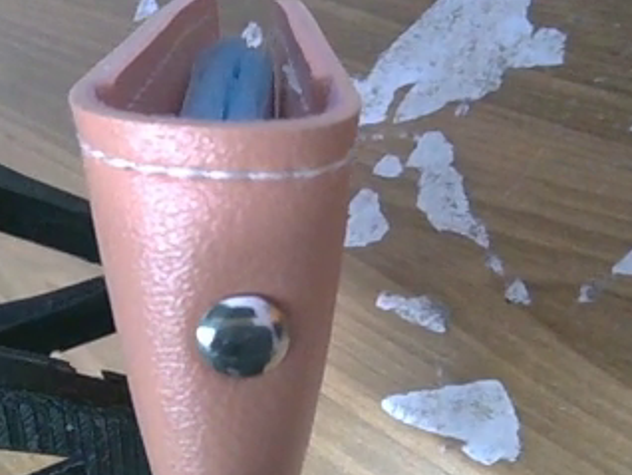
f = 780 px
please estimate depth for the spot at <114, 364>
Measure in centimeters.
25.4 centimeters
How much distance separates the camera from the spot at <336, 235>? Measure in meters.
0.059 meters
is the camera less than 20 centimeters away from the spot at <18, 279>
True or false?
false
